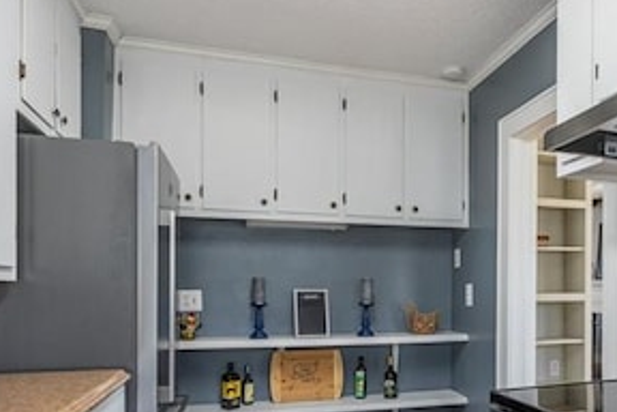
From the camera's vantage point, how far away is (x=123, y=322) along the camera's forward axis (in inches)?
85.8

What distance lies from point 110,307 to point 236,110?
1.58m

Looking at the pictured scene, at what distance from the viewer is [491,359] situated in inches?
117

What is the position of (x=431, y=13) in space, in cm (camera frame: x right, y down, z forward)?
(60, -88, 283)

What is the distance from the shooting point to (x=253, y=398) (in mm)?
3435

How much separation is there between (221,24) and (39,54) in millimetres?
892

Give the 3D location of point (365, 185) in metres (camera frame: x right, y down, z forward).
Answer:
(0.35, -0.11, 3.46)

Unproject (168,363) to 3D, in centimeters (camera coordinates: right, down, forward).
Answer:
(-53, 64, 238)

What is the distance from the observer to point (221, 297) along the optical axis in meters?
3.55

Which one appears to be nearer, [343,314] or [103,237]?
[103,237]

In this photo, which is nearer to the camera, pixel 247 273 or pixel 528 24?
pixel 528 24

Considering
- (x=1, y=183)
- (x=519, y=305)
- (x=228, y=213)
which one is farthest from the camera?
(x=228, y=213)

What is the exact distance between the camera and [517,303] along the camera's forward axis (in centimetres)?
283

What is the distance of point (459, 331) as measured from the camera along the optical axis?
3.49m

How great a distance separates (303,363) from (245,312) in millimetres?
458

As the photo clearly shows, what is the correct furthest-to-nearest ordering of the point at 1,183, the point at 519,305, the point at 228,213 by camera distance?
the point at 228,213, the point at 519,305, the point at 1,183

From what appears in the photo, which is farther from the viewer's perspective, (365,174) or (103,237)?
(365,174)

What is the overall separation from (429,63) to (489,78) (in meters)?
0.35

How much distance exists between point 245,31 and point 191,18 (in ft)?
0.82

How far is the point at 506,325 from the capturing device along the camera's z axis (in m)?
2.83

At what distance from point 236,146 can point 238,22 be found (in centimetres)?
64

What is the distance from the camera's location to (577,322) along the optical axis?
3.44 m

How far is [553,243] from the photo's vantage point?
3.56 metres
